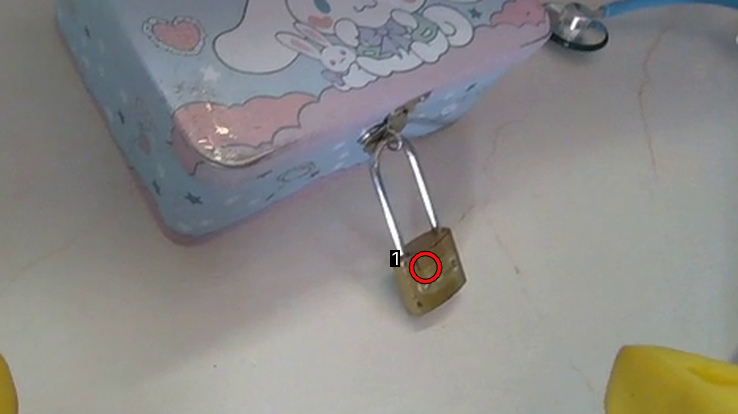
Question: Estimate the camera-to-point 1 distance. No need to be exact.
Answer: 10 in

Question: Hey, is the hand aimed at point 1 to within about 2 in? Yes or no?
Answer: no

